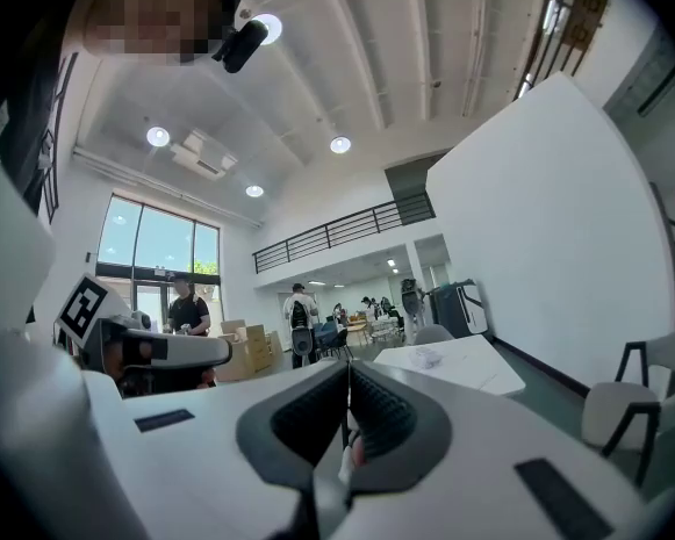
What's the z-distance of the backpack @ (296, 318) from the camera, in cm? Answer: roughly 289.9 centimetres
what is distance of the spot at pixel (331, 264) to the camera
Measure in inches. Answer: roughly 201.9 inches
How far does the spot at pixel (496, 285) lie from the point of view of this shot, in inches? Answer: roughly 70.9 inches
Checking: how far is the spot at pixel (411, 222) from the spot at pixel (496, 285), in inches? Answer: roughly 117.9 inches
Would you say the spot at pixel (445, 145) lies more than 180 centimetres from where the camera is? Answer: yes
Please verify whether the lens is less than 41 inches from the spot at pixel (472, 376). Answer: yes
